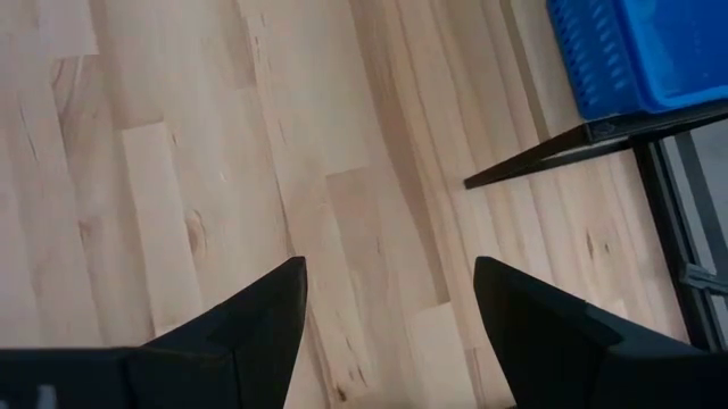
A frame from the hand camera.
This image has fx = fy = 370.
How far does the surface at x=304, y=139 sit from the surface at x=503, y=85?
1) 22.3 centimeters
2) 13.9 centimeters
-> 1)
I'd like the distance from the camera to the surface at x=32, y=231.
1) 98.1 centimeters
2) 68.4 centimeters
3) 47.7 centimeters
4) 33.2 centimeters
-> 4)
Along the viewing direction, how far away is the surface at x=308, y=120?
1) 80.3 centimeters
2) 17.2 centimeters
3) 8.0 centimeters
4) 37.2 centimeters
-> 4)
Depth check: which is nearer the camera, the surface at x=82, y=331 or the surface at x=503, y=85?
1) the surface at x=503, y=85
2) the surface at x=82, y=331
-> 2)
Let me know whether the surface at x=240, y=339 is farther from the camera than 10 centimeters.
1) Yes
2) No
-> 2)
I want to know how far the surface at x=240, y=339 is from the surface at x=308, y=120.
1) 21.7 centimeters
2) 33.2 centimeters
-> 2)
